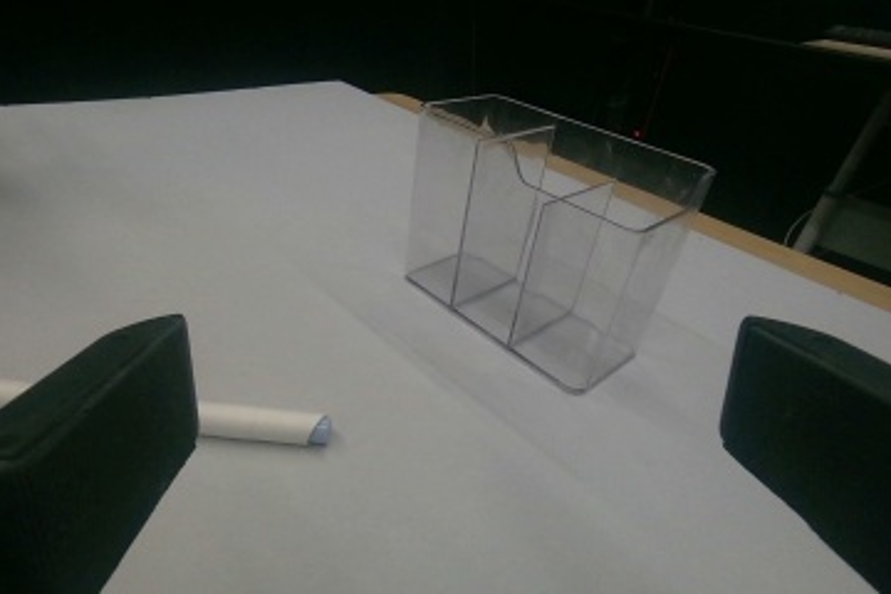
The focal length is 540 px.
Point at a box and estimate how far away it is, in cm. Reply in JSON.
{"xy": [548, 233], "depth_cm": 23.0}
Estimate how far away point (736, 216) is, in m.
1.847
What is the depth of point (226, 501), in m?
0.186
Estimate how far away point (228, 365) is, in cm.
24.5
